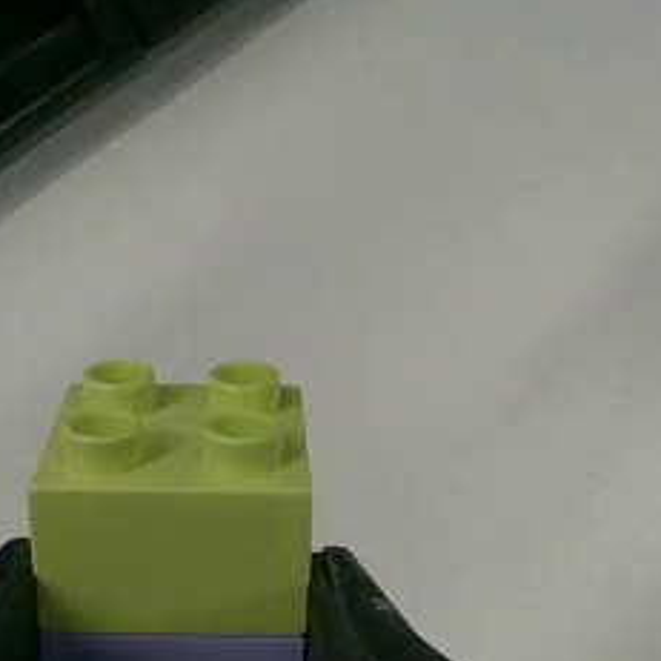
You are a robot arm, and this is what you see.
(1) If you push the glossy lime brick at (x=173, y=485) toward the centre of the photo, on which side of it are you, right or left?
(A) left (B) right
Solution: (A) left
(2) Because of the glossy lime brick at (x=173, y=485), which side of the frame is the safe lane, right or left?
(A) left (B) right
Solution: (B) right
